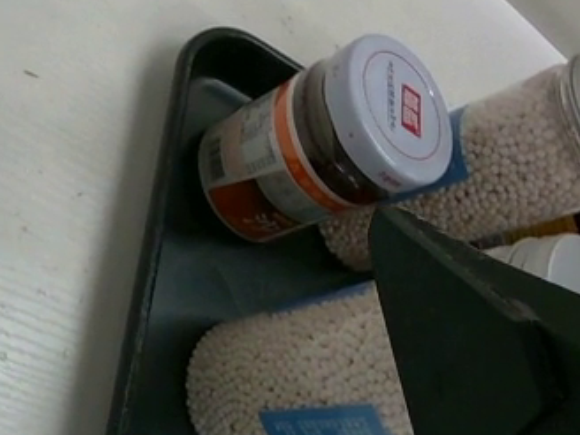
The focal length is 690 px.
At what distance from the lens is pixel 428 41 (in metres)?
0.51

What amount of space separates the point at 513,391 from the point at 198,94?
25.6 centimetres

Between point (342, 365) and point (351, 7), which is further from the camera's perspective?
point (351, 7)

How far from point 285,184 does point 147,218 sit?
0.182 ft

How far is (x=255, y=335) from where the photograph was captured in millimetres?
261

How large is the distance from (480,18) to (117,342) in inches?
17.39

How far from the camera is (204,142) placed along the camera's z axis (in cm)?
30.5

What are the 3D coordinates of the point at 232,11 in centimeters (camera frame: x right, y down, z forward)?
(-3.1, -11.1, 36.3)

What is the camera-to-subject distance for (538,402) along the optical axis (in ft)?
0.29

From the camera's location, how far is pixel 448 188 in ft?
1.00

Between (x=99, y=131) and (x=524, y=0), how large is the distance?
506mm

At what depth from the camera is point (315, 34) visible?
0.41 metres

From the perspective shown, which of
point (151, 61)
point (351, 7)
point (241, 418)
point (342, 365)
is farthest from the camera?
point (351, 7)

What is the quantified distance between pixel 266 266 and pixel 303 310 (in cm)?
7.5

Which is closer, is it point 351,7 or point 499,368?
point 499,368

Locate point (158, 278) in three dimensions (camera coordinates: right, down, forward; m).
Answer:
(-0.054, 0.025, 0.282)

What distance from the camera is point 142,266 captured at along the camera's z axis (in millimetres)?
253

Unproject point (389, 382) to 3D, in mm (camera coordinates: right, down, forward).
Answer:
(29, 48, 215)

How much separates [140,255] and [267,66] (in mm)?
130

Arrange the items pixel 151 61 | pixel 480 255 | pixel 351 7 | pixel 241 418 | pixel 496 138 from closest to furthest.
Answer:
pixel 480 255 < pixel 241 418 < pixel 496 138 < pixel 151 61 < pixel 351 7

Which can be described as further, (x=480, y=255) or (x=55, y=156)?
(x=55, y=156)

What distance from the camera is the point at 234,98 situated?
1.123 feet

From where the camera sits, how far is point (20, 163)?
25.0cm
